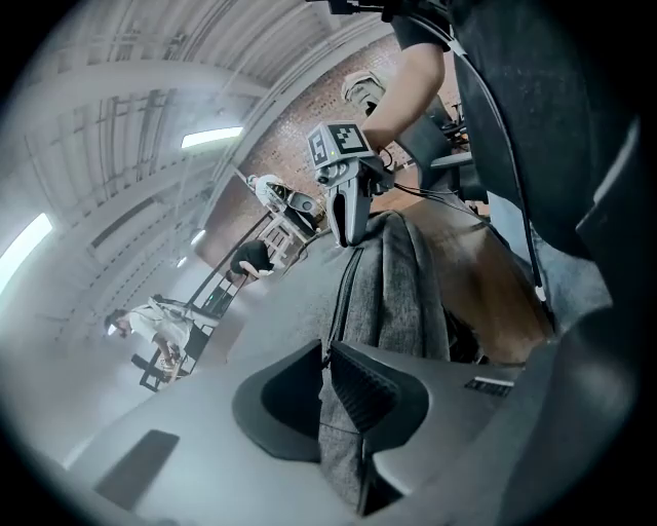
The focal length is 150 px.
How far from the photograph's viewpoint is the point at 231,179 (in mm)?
3504

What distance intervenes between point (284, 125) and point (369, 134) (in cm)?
363.1

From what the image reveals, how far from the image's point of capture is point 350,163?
0.20 meters

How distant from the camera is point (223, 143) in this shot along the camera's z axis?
2723 mm

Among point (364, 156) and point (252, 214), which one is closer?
point (364, 156)

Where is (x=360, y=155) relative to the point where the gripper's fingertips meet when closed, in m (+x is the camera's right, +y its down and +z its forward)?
(0.045, -0.202, 0.081)

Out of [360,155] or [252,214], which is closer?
[360,155]

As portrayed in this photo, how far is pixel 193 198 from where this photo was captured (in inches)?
142.20

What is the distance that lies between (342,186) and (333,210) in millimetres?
50

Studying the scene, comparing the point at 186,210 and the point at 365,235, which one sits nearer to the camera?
the point at 365,235

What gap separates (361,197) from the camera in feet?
0.71

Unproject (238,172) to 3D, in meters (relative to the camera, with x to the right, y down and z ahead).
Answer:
(-2.146, -2.232, 3.318)

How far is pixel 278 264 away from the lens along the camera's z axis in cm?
292.0

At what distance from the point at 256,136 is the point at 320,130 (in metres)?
3.95

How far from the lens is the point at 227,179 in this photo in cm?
348.7

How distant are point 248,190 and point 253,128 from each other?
154.6 cm

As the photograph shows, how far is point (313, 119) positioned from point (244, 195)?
2594 millimetres

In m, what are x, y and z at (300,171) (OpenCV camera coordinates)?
(-0.533, -2.039, 3.228)

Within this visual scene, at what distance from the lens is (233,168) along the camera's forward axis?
3.28 m

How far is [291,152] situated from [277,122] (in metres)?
0.72

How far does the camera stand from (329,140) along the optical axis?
18.4cm

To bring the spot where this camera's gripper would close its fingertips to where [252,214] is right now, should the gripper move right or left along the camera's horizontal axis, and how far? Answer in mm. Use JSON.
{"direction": "left", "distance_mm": 2086}

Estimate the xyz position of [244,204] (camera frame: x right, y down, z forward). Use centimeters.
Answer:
(-224.0, -157.4, 399.2)

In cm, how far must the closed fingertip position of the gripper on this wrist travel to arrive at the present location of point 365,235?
17.4
